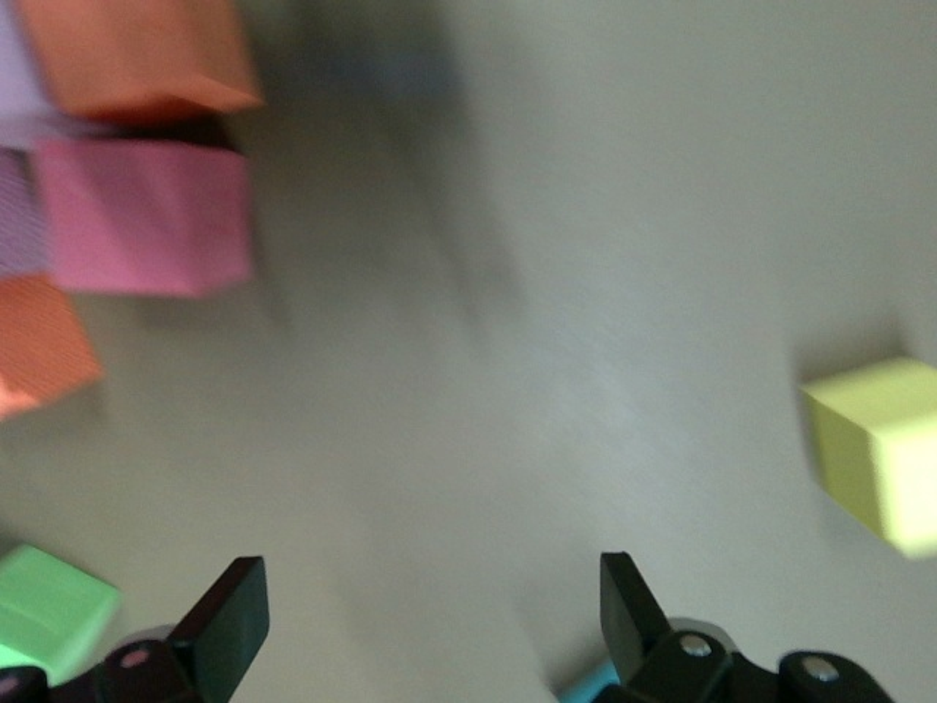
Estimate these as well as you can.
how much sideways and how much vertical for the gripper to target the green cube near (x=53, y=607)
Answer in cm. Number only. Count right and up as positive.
(-22.2, -9.9)
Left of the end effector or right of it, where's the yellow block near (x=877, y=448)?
right
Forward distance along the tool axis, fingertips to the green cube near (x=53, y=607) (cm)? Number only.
14.2
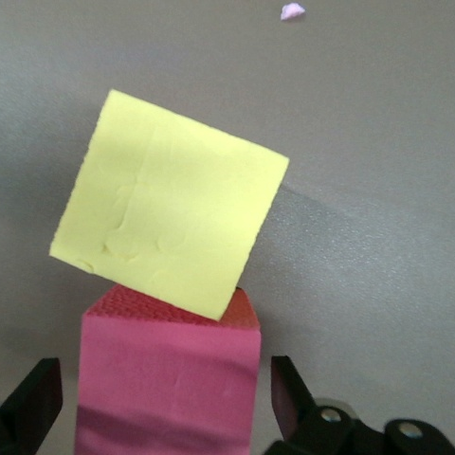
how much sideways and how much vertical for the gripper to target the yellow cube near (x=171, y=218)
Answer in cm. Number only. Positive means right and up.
(0.4, 6.8)
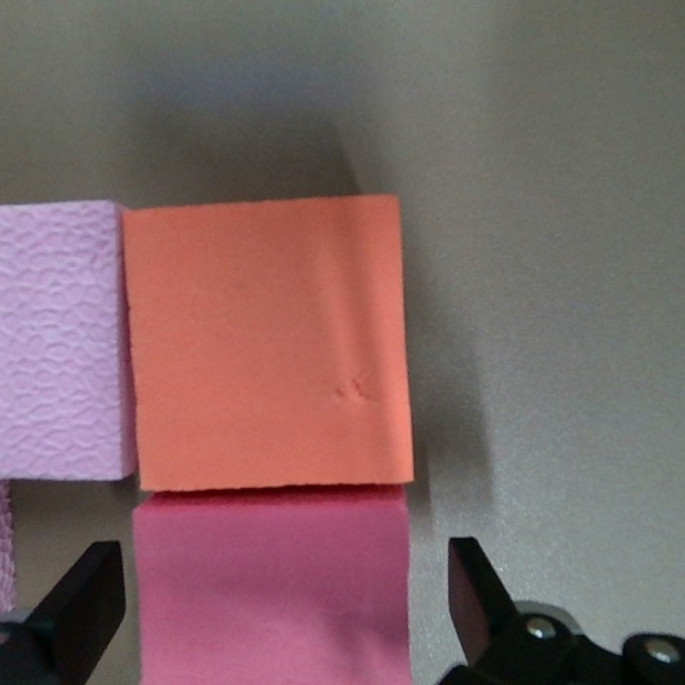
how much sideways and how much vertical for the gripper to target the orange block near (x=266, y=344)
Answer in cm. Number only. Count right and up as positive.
(-0.2, 6.5)
